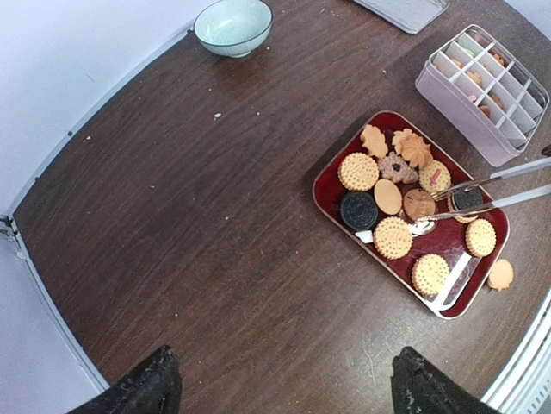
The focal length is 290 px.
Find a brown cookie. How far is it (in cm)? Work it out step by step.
Location: (394, 168)
Endpoints: (383, 158), (409, 183)
Apparent span = √((409 − 383)² + (183 − 158)²) = 36 px
True span ≈ 4.3 cm
Depth = focal length × true span / apparent span = 290 × 4.3 / 36 = 34.6 cm
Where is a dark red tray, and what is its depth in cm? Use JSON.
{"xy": [444, 241], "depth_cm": 31.9}
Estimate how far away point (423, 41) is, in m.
0.393
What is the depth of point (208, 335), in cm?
30.8
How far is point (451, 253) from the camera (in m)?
0.316
